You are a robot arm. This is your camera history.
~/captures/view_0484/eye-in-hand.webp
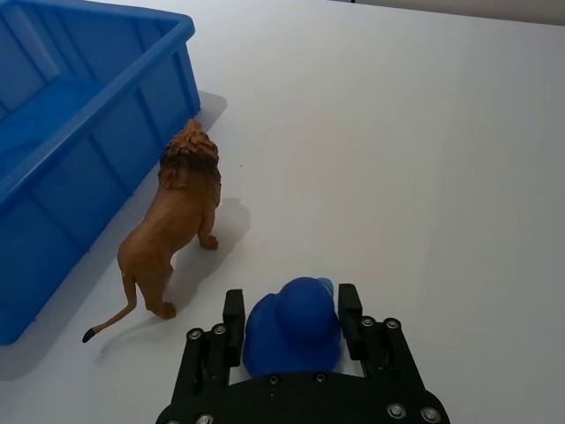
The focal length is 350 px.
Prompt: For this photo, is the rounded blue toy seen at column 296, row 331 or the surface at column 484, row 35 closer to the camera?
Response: The rounded blue toy seen at column 296, row 331

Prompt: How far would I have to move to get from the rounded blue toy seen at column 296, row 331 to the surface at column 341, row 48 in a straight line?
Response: 0.29 m

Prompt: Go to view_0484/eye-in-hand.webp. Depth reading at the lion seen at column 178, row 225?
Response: 0.17 m

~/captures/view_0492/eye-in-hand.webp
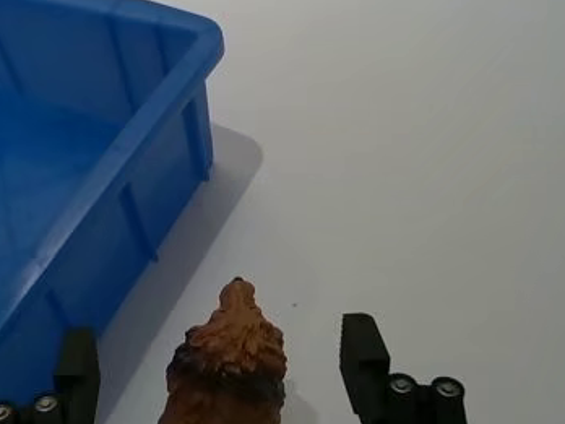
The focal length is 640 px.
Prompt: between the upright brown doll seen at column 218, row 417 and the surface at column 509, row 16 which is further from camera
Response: The surface at column 509, row 16

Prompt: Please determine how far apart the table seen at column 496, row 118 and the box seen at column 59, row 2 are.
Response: 0.20 m

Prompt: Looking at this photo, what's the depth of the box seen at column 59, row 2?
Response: 0.26 m

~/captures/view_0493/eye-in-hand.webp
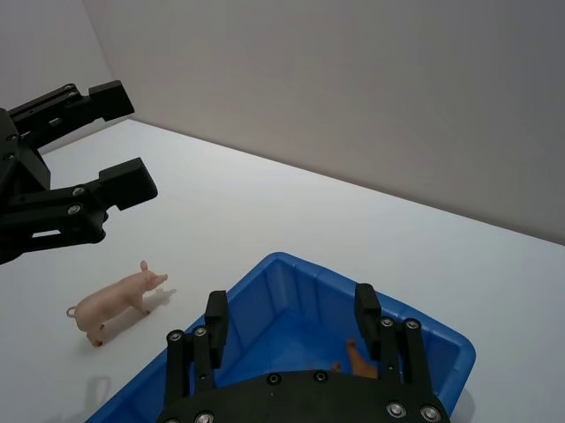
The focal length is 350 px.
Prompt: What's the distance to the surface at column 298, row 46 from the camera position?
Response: 0.47 m

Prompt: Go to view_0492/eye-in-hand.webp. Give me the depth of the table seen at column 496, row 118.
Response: 0.31 m

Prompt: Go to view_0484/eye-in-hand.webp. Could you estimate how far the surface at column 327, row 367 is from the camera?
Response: 0.16 m

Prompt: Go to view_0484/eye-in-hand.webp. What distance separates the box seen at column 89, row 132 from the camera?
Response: 0.19 m

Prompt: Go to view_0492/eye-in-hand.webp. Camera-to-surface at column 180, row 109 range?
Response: 0.22 m

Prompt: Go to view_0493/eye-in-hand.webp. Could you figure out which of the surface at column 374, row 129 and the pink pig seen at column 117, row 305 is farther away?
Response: The surface at column 374, row 129

